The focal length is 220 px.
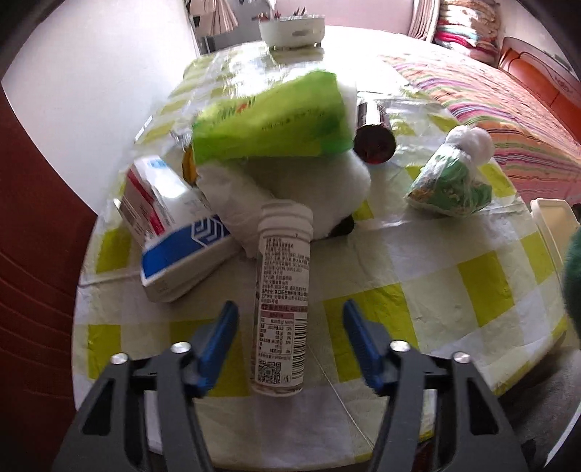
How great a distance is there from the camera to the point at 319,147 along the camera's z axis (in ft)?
0.377

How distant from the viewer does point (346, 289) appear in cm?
14.4

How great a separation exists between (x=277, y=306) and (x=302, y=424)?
80 mm

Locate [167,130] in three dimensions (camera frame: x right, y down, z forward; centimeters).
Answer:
(-19.9, -18.9, 28.8)

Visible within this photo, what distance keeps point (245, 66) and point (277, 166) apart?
1.687 ft

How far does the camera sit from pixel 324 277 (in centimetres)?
15.0

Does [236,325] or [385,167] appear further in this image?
[385,167]

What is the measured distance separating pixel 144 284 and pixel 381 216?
0.179 m

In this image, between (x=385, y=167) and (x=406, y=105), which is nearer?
(x=385, y=167)

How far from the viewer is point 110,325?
5.65 inches

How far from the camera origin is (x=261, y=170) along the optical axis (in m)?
0.139

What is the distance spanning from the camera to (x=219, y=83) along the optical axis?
0.372 m

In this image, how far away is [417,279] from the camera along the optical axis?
14.1 cm

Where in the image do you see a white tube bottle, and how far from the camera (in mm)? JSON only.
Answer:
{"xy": [281, 309], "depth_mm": 107}

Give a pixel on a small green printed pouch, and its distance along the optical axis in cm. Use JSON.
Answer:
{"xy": [450, 181], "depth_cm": 13.4}

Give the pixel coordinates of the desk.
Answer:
(483, 290)

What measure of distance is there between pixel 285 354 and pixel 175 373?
5.6 centimetres

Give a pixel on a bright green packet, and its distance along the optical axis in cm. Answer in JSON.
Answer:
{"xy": [272, 123], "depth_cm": 10.6}

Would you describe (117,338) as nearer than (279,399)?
No

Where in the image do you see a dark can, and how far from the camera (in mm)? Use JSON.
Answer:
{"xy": [374, 142], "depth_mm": 169}

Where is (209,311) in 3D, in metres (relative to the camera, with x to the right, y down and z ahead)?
(-0.057, 0.046, 0.145)

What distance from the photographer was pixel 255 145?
0.117m
